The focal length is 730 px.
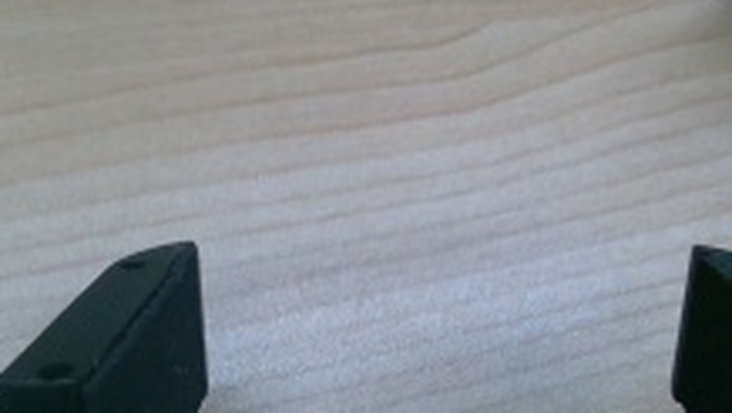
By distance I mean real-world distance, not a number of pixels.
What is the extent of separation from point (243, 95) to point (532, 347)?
2.92 inches

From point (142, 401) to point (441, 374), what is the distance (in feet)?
0.188

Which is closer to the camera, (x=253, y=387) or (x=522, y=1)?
(x=253, y=387)

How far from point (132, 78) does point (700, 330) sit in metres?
0.113

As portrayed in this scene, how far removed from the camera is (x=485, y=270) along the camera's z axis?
13.1 cm

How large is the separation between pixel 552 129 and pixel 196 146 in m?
0.071

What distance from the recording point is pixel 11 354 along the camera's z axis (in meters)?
0.115

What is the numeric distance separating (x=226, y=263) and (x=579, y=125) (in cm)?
7.7

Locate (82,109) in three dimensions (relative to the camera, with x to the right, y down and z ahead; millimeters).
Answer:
(-55, -19, 142)

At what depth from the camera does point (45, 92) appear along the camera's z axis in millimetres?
143

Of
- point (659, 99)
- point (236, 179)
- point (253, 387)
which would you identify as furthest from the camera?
point (659, 99)

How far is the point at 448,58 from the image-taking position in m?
0.158

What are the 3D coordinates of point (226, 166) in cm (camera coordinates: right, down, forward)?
(-2.6, -0.7, 13.8)

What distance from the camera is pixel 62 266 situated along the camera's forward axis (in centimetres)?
12.4

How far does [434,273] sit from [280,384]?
3.4 centimetres

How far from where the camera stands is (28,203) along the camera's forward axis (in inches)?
5.12

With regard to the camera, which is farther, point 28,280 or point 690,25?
point 690,25

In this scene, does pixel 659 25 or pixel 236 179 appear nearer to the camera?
pixel 236 179

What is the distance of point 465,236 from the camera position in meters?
0.135

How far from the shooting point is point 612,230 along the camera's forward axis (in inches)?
5.45

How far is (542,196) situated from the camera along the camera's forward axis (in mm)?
141

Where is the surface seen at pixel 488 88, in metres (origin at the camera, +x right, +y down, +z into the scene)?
(0.026, -0.024, 0.155)

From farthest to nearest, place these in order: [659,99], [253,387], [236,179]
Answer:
1. [659,99]
2. [236,179]
3. [253,387]
